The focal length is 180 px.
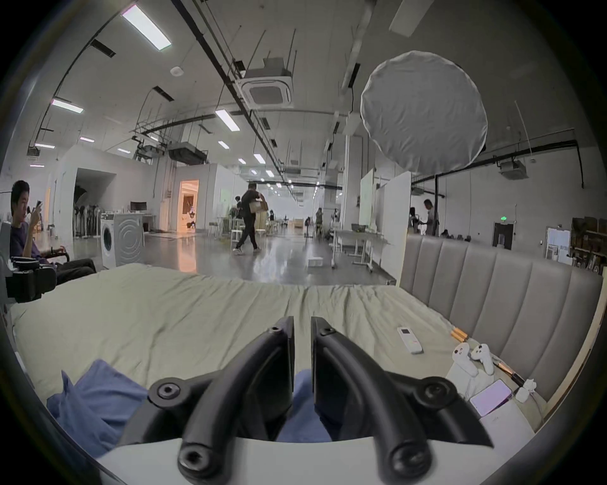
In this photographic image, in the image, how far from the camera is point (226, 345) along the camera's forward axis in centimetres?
44.1

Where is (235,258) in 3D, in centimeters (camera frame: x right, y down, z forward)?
(-143.0, 33.4, 358.7)

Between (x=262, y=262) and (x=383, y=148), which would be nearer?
(x=383, y=148)

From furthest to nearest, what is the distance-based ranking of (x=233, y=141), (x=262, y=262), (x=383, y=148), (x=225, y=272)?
(x=233, y=141) → (x=262, y=262) → (x=225, y=272) → (x=383, y=148)

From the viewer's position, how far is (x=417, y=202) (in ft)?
26.409

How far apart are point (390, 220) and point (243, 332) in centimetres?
321.6

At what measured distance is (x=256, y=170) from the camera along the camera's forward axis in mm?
7647

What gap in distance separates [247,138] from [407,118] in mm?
7307

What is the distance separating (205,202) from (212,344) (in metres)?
7.385

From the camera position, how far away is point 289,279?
261.4 cm

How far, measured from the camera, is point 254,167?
764.0cm

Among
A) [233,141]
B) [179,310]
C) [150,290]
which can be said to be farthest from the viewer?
[233,141]

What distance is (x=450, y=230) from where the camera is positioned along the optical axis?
22.422 feet

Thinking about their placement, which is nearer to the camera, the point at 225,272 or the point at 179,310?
the point at 179,310

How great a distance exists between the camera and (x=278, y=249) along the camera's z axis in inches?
188.16

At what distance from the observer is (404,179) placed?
2.494 metres

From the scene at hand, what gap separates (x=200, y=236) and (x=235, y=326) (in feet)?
20.852

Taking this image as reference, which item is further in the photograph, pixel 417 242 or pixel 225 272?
pixel 225 272

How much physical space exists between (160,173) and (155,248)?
4.107 metres

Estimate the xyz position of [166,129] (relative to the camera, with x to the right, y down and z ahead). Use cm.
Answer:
(-554.8, -460.1, 487.1)

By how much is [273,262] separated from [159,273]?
106.77 inches

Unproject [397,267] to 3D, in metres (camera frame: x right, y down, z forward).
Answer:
(1.494, 0.389, 2.591)

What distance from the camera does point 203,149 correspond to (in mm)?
6171
